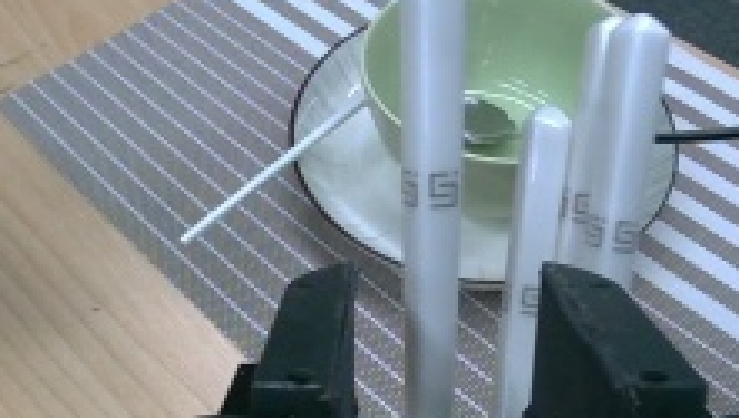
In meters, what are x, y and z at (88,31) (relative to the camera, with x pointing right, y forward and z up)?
(-0.169, 0.452, 0.106)

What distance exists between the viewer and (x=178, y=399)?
0.970 feet

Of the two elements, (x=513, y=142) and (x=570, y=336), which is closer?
(x=570, y=336)

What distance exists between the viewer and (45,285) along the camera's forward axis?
336 millimetres

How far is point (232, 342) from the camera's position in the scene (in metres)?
0.312

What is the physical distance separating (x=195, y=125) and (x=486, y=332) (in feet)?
0.642

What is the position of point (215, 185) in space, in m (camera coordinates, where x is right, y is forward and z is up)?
(-0.077, 0.370, 0.011)

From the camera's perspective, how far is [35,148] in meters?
0.392

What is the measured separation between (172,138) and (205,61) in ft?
0.203

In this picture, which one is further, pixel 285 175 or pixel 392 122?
pixel 285 175

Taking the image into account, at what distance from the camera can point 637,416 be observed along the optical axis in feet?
0.224

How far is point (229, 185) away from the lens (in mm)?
370

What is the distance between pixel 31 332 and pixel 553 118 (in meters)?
0.277

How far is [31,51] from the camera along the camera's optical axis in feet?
1.451

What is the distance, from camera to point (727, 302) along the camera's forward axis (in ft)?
1.027

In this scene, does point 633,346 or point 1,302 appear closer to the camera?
point 633,346

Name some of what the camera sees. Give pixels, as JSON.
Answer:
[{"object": "upright white chopsticks", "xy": [516, 292]}]

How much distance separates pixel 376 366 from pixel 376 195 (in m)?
0.088
